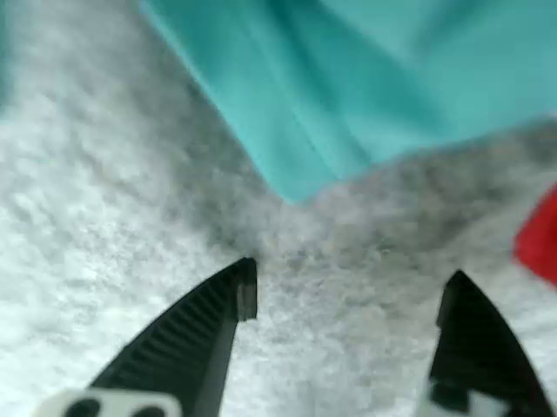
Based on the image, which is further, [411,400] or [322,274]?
[411,400]

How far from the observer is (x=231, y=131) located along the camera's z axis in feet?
0.303

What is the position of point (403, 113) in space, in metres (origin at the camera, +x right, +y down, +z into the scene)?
(0.028, -0.021, 0.086)

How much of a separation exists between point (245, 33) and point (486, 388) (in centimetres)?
8.4

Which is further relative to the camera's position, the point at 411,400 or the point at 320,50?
the point at 411,400

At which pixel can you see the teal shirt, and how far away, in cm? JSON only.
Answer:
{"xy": [365, 78], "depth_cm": 8.4}

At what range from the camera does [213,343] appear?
0.309ft

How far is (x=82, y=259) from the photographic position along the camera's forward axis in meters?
0.119

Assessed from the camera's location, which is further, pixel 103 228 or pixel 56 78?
pixel 103 228

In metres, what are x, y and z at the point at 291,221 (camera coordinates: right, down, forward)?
(0.004, 0.004, 0.115)

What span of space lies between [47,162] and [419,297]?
4.99 inches

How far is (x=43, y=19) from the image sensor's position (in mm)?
73

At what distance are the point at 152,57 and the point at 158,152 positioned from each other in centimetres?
2.3

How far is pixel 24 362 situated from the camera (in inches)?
6.26

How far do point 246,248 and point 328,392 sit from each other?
4.47 inches

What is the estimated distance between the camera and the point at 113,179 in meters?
0.100

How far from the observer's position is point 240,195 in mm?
106

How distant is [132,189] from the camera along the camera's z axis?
103 millimetres
